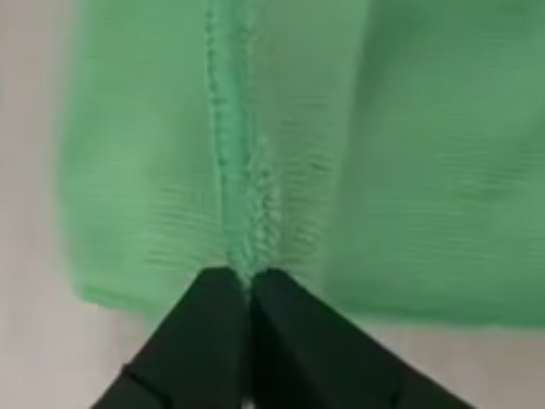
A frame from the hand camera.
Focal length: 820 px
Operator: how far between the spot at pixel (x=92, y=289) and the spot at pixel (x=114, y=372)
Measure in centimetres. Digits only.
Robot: 3.0
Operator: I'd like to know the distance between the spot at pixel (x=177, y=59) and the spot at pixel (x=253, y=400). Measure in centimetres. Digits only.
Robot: 15.7
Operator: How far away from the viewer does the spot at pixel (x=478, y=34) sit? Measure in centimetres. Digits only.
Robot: 24.6
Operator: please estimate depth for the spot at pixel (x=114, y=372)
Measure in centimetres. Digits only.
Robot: 26.5
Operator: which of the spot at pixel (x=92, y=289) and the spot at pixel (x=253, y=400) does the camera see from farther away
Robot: spot at pixel (x=92, y=289)
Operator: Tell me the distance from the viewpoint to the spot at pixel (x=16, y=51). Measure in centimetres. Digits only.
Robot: 25.9
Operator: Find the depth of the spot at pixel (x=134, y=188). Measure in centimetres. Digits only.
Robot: 23.8
